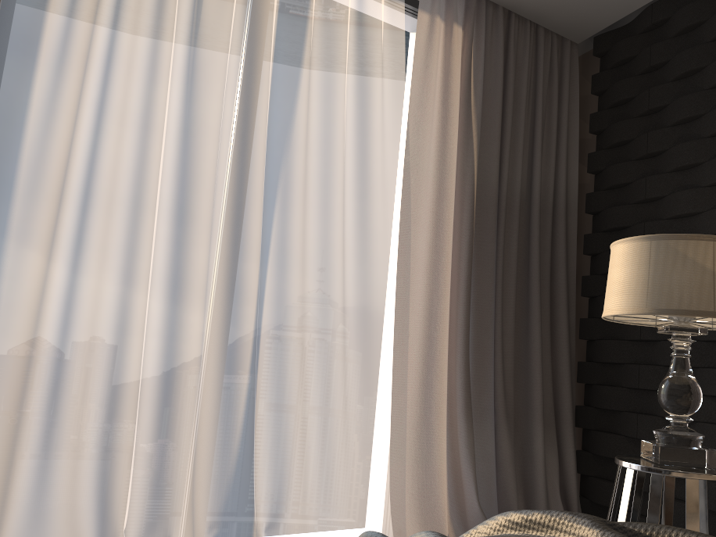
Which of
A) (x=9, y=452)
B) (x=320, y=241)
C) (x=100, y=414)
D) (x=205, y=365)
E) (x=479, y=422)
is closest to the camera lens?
(x=9, y=452)

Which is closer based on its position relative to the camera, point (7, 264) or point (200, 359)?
point (7, 264)

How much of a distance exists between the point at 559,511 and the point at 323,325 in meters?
1.76

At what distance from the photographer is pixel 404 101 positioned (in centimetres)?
287

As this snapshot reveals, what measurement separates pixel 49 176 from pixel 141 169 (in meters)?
0.26

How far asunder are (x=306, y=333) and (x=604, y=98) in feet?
6.01

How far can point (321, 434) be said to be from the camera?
260 centimetres

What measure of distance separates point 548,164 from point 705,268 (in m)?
1.56

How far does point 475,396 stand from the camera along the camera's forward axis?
2.84m

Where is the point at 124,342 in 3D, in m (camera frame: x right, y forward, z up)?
(-0.71, 2.23, -0.23)

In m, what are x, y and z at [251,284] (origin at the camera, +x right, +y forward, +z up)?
(-0.36, 2.44, -0.05)

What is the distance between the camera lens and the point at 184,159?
241 cm

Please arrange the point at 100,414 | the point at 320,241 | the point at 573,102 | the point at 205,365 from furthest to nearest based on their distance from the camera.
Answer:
the point at 573,102 > the point at 320,241 > the point at 205,365 > the point at 100,414

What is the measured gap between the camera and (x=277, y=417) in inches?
99.4

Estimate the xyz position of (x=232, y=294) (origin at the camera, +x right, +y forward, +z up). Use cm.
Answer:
(-43, 246, -9)

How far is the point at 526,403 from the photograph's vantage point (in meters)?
2.95

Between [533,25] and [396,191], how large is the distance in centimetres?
119

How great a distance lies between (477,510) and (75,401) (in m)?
1.49

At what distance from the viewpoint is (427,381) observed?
2765 millimetres

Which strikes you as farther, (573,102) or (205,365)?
(573,102)

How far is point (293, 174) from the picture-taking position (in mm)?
2575

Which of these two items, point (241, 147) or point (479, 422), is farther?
point (479, 422)

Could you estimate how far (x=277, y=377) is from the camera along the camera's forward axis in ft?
8.31
